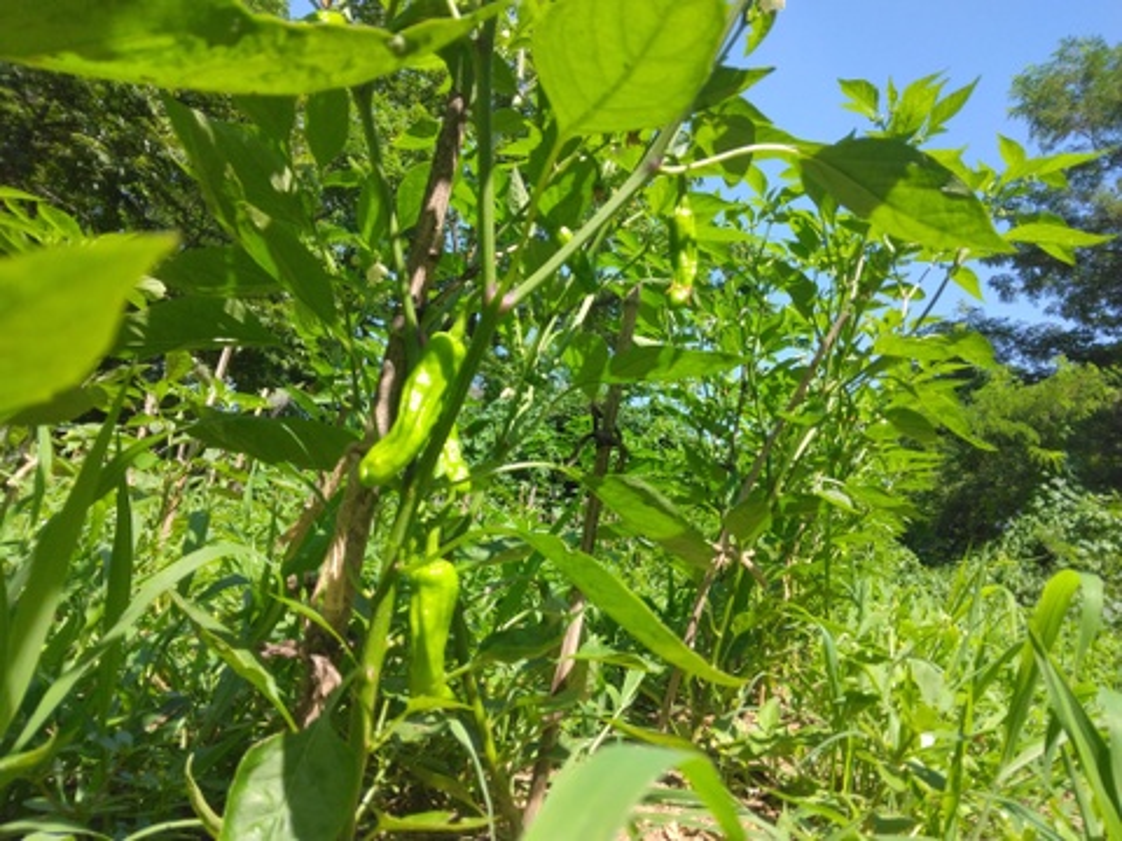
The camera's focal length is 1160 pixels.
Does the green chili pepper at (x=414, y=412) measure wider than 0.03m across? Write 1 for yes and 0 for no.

0

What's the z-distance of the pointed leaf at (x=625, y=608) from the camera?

The pointed leaf at (x=625, y=608) sits about 20.4in away.

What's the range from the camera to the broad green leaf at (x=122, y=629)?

20.8in, roughly.

